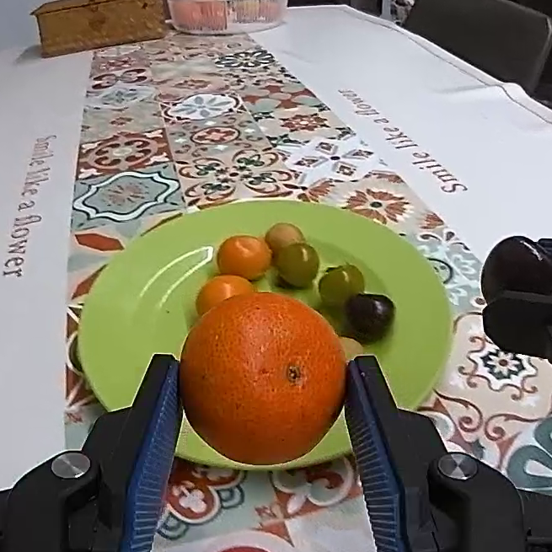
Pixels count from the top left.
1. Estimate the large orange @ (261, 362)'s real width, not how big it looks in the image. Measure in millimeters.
37mm
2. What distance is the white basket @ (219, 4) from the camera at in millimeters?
883mm
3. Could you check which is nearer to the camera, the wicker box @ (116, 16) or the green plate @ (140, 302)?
the green plate
